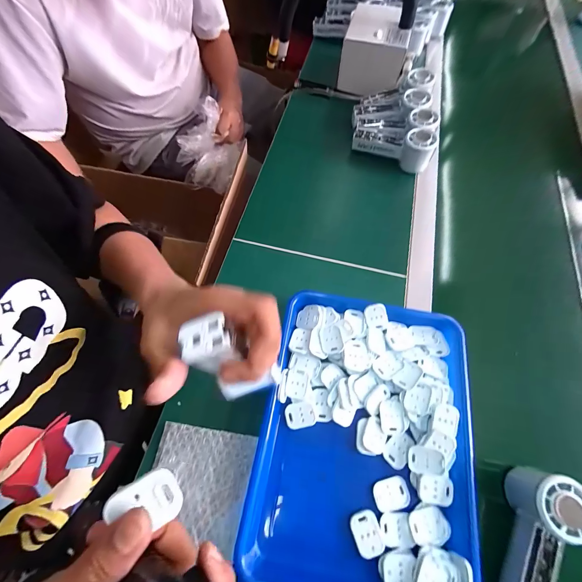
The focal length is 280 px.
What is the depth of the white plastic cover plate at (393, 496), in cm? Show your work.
Edges: (374, 500), (409, 490)
Real size: about 4.2 cm
Size in pixels = sqrt((409 - 374)^2 + (500 - 490)^2) = 36 px
Depth = focal length * real size / size in pixels = 280 * 4.2 / 36 = 32.7 cm
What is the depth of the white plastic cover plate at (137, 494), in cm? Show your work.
Edges: (105, 522), (178, 482)
Real size: about 4.9 cm
Size in pixels = sqrt((178 - 105)^2 + (522 - 482)^2) = 83 px
Depth = focal length * real size / size in pixels = 280 * 4.9 / 83 = 16.5 cm
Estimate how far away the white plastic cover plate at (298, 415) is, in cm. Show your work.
Edges: (285, 418), (314, 412)
Real size: about 3.8 cm
Size in pixels = sqrt((314 - 285)^2 + (418 - 412)^2) = 30 px
Depth = focal length * real size / size in pixels = 280 * 3.8 / 30 = 35.5 cm
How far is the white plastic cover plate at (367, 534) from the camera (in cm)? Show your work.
Edges: (359, 511), (375, 558)
Real size: about 5.4 cm
Size in pixels = sqrt((375 - 359)^2 + (558 - 511)^2) = 50 px
Depth = focal length * real size / size in pixels = 280 * 5.4 / 50 = 30.2 cm
